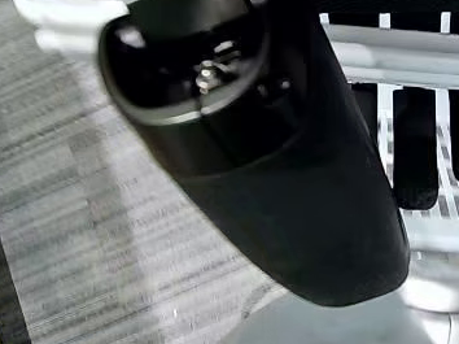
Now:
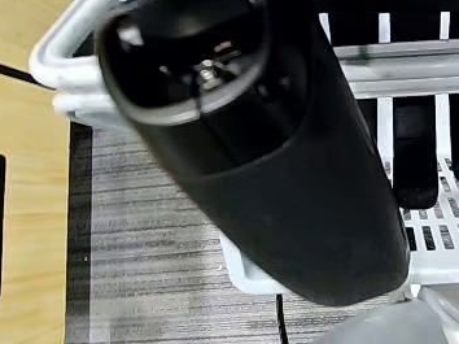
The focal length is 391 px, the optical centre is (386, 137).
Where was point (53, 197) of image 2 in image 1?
out of view
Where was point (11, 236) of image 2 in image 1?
out of view
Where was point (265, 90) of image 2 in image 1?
on the gripper
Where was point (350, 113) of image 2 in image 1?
on the gripper
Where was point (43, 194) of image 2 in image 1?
out of view
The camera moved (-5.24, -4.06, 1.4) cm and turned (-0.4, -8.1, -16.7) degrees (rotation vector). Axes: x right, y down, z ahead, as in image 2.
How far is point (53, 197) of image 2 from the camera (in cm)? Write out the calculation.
In image 1: out of view, so can't triangulate
Estimated depth ~ 60.5 cm
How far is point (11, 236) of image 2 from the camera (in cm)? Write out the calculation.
In image 1: out of view, so can't triangulate
Estimated depth ~ 53.2 cm
